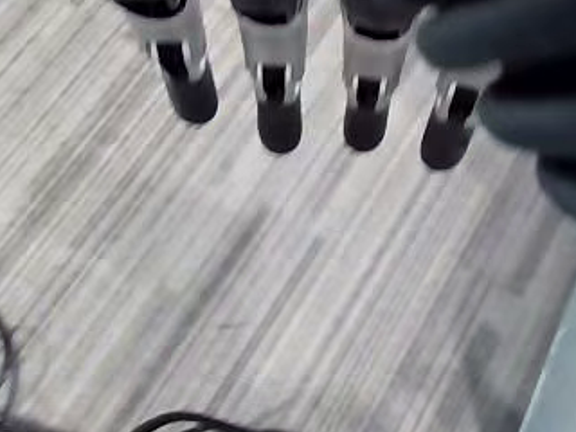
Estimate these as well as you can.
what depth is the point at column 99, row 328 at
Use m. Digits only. 0.59
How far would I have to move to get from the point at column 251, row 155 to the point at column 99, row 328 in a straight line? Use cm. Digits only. 25
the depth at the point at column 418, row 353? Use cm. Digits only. 57
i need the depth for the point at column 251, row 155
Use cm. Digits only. 66
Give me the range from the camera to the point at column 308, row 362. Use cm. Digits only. 57
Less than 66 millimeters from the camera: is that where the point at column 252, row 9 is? No.
